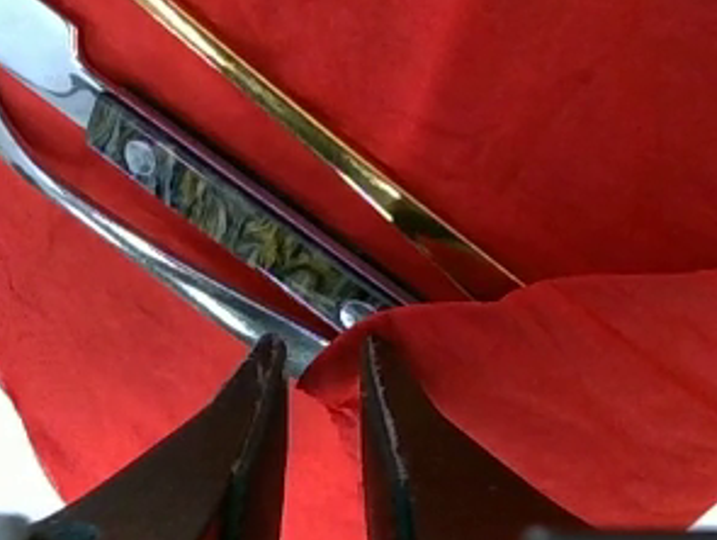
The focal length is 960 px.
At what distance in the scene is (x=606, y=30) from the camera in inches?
4.79

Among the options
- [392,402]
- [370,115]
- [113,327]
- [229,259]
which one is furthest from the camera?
[113,327]

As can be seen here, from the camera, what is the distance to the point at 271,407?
11.7 cm

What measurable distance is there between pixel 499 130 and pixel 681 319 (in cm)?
3.6

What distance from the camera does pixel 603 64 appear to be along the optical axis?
124 mm

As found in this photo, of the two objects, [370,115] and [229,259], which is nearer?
[370,115]

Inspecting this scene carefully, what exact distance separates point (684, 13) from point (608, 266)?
3.8 centimetres

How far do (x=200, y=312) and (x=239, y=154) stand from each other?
1.27 inches

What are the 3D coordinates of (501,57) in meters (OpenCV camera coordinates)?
(0.020, -0.029, 0.130)

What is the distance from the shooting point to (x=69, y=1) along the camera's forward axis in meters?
0.158

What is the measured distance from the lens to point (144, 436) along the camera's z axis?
206mm

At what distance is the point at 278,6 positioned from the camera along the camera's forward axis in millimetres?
142

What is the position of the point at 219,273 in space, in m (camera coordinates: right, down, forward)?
(-0.025, 0.001, 0.168)

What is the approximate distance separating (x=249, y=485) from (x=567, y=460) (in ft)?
0.240

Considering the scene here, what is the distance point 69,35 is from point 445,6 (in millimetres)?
67

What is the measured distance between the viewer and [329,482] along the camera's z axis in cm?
18.5

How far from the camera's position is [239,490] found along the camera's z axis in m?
0.090

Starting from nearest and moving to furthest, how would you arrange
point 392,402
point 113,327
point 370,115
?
point 392,402 < point 370,115 < point 113,327

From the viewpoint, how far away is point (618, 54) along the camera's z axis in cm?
12.3

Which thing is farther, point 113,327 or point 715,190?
point 113,327

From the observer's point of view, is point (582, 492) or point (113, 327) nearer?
point (582, 492)

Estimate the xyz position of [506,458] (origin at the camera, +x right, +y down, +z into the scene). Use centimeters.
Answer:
(2.4, 3.0, 15.5)

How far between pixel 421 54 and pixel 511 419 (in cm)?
5.8
